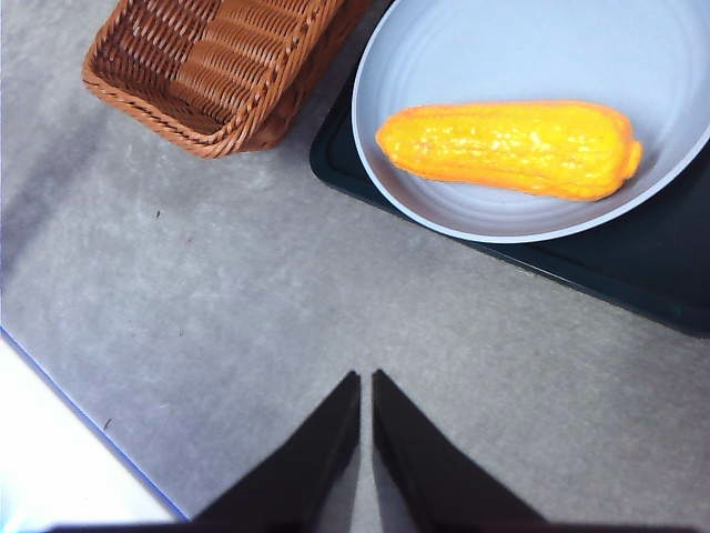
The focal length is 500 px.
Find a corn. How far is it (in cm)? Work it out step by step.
Location: (510, 148)
Edges: (384, 123), (641, 160)
Span in pixels = sqrt((641 - 384)^2 + (160 - 123)^2) = 260 px
Actual span ≈ 13.1 cm
Distance from the camera = focal length * actual span / span in pixels = 500 * 13.1 / 260 = 25.2 cm
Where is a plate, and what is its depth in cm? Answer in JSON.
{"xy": [499, 228], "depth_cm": 26.3}
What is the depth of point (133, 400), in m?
0.348
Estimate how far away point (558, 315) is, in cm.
25.5
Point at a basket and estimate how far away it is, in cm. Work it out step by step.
Location: (212, 67)
Edges: (82, 79), (318, 79)
Span in pixels = 318 - 82 = 236 px
Actual span ≈ 17.9 cm
Distance from the camera = focal length * actual span / span in pixels = 500 * 17.9 / 236 = 37.9 cm
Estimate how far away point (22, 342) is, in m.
0.414
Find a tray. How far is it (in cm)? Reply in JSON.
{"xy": [643, 283], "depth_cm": 24.0}
